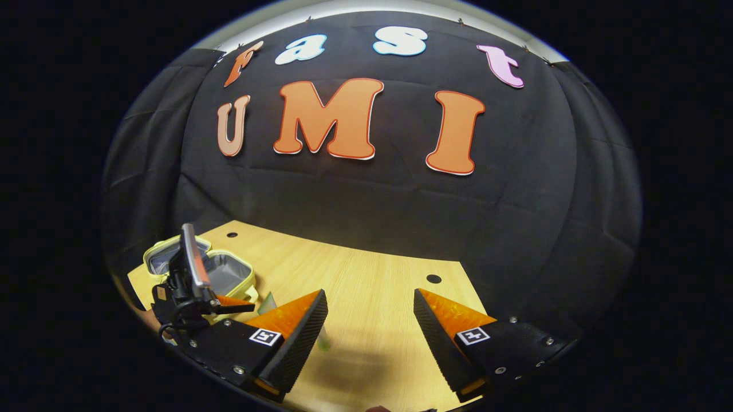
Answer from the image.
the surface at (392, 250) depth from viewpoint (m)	0.666
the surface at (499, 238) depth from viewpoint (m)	0.558
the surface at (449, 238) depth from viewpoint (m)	0.603
